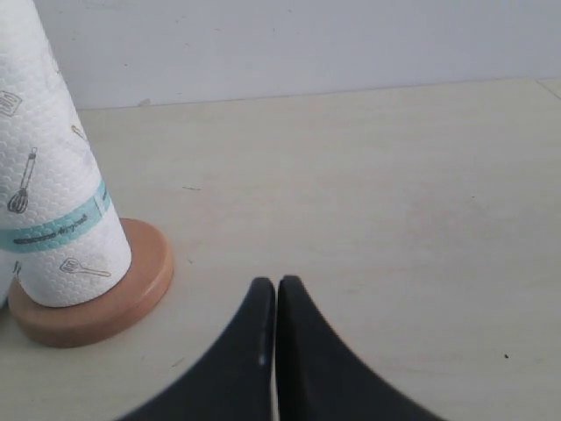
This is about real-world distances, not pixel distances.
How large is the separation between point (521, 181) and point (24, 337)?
463mm

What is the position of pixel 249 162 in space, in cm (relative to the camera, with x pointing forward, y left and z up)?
(51.3, 3.6, 3.6)

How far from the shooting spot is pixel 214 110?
64.5cm

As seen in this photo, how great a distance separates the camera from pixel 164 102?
2.216 feet

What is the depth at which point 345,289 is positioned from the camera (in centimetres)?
34.0

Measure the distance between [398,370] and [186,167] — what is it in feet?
1.088

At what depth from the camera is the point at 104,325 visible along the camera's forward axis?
12.27 inches

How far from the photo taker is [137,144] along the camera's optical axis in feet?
1.890

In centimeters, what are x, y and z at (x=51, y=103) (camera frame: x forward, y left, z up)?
(24.3, 12.7, 4.9)

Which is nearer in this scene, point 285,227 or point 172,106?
point 285,227

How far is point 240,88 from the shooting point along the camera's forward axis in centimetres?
65.8

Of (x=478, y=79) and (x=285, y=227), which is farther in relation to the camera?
(x=478, y=79)

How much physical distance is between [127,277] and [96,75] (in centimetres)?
42.1

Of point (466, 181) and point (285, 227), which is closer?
point (285, 227)

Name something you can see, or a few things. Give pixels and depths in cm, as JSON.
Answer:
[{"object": "roll", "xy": [47, 167], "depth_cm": 25.5}]

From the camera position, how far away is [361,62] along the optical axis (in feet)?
2.066

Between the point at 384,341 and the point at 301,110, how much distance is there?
1.277 ft

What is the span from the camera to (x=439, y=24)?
23.48 inches
